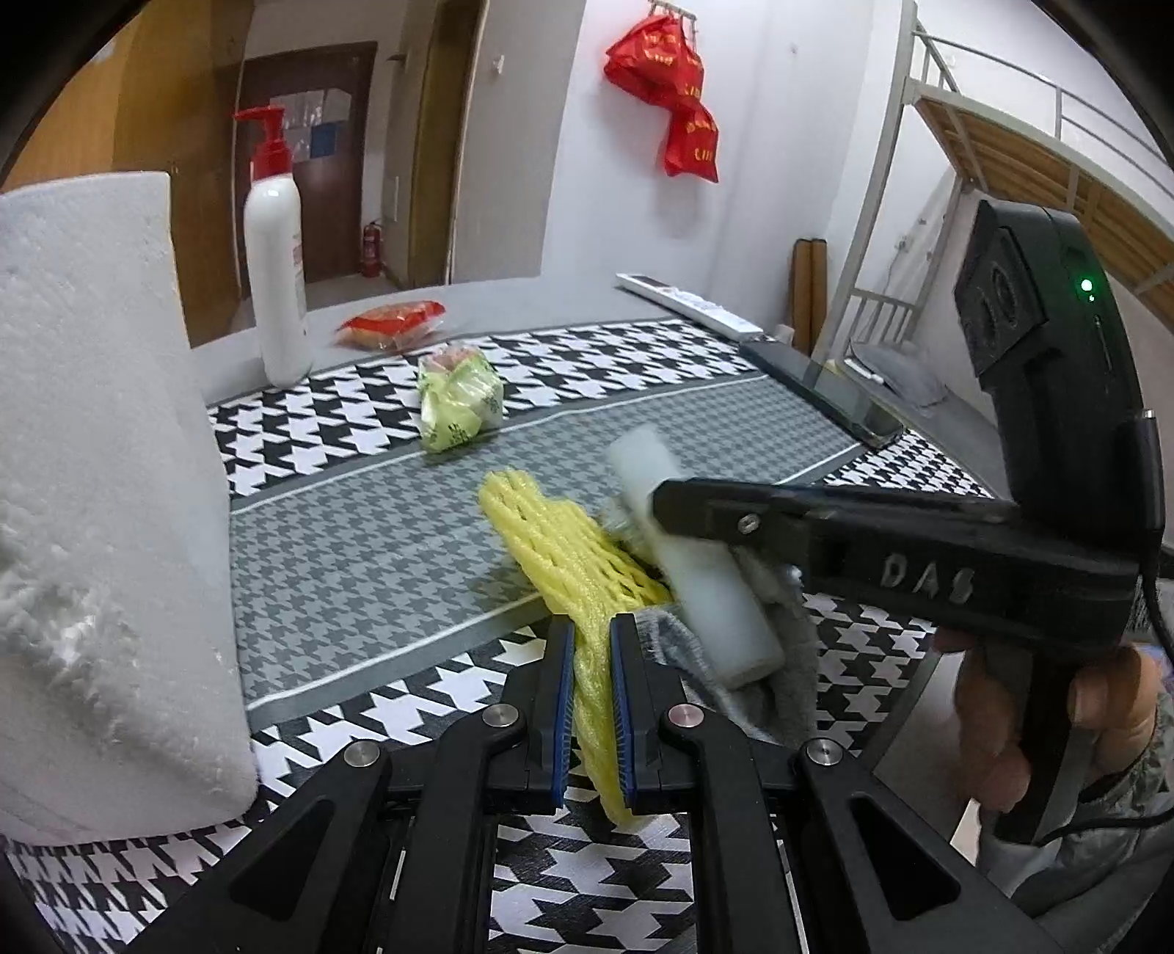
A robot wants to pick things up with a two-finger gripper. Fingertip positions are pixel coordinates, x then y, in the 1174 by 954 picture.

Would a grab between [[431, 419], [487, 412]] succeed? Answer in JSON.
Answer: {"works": false, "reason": "too_narrow"}

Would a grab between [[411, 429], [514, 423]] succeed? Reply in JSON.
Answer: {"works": true}

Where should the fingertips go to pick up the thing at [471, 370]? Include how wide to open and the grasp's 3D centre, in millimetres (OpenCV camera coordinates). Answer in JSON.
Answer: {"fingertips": [[400, 412], [515, 402]], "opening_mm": 65, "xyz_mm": [-73, -57, 238]}

